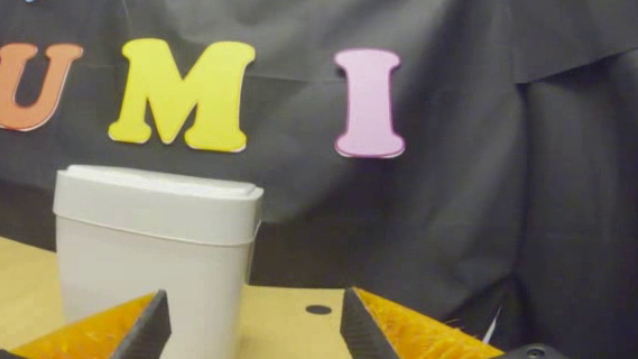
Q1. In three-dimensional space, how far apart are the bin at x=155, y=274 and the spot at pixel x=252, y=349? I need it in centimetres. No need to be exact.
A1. Somewhere around 32 cm.

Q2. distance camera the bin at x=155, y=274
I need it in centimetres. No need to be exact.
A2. Approximately 28 cm.

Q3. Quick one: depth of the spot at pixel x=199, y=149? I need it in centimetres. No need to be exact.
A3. That's 82 cm.

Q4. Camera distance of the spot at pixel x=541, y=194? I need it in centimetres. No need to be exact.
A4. Maybe 78 cm.

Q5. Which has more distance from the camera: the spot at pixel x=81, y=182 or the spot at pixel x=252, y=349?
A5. The spot at pixel x=252, y=349 is the more distant one.

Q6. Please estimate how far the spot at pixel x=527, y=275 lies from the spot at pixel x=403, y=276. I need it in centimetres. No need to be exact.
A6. My estimate is 34 cm.

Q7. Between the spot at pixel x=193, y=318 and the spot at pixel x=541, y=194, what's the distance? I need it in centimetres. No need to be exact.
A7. ~84 cm

